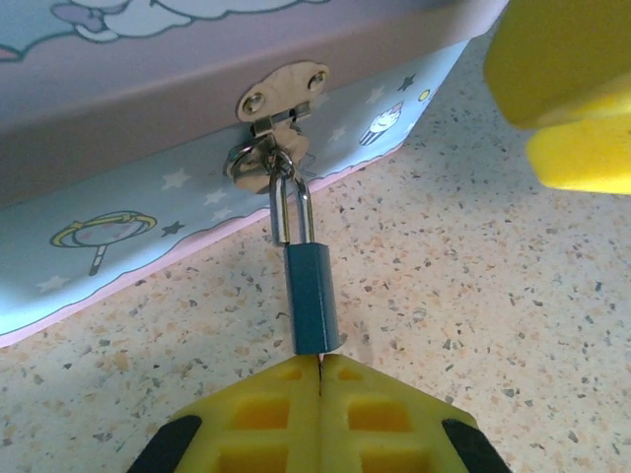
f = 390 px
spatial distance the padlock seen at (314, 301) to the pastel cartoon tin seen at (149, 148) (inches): 2
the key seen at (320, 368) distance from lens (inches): 3
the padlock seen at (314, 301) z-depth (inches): 3
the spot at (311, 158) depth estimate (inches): 5
